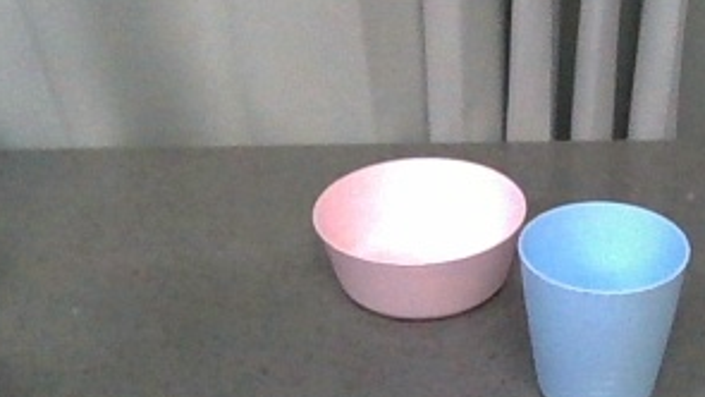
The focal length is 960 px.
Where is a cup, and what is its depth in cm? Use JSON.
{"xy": [605, 266], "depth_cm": 46.6}
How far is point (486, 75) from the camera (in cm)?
68.1
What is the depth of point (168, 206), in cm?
62.8
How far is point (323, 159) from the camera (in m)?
0.68
